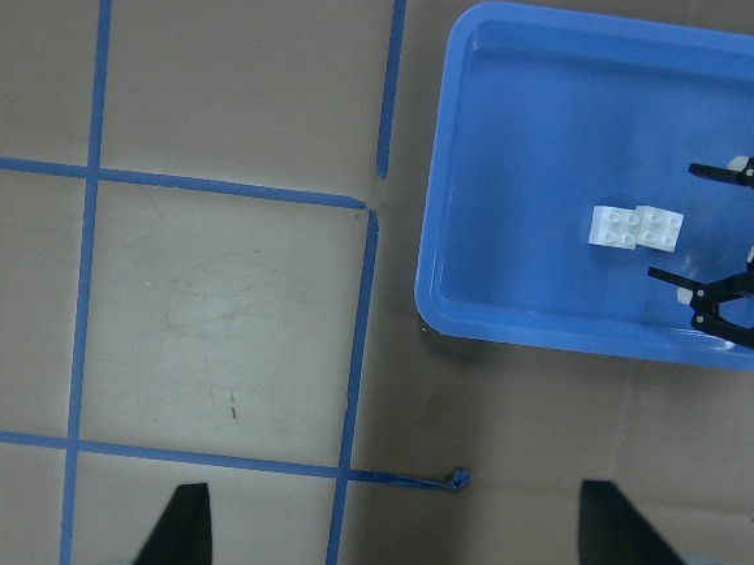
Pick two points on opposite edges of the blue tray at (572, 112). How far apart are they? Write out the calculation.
Real span ≈ 26.4 cm
Opposite edges: (587, 350), (626, 20)
Span in the image = √((626 - 587)² + (350 - 20)²) = 332 px
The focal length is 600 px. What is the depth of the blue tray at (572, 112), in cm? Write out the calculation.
Depth = focal length · real span / span in the image = 600 · 26.4 / 332 = 47.7 cm
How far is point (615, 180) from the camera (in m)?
0.511
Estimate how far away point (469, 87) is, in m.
0.501
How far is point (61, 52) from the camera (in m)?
0.498
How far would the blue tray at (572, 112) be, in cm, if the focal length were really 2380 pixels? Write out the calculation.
Depth = focal length · real span / span in the image = 2380 · 26.4 / 332 = 189.3 cm
